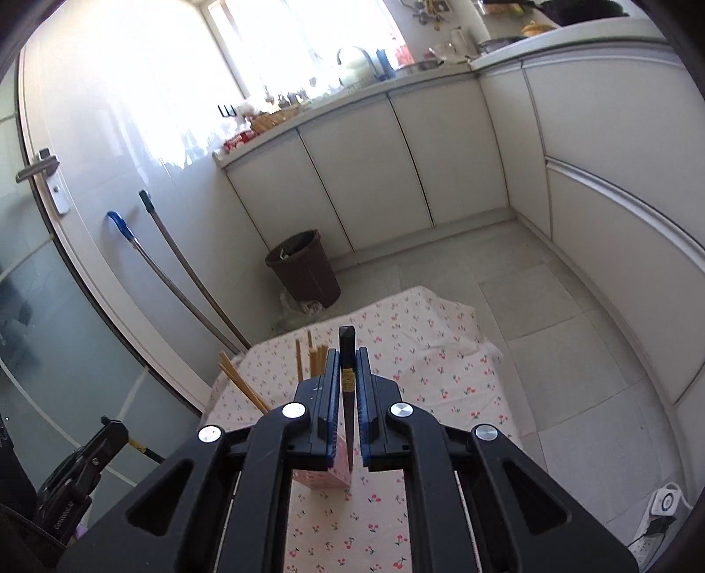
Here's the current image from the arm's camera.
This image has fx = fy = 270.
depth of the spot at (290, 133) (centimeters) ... 98.8
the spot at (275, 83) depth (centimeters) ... 134.4
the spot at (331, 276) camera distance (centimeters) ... 117.7
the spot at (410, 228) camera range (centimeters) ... 122.0
